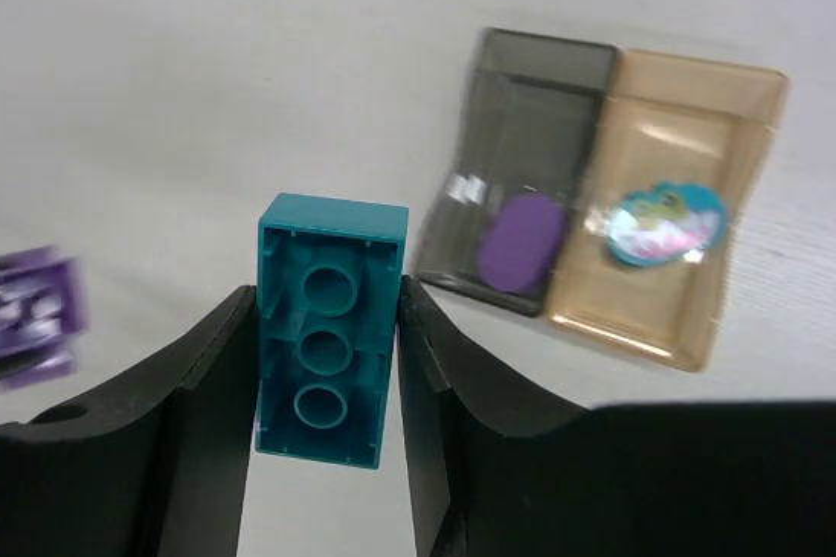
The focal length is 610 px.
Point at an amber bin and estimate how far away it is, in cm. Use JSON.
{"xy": [685, 119], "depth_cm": 36.8}
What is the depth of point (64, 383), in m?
0.526
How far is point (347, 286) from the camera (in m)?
0.132
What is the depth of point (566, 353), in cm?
37.7
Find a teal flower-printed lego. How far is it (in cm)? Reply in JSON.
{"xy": [328, 276], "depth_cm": 13.3}
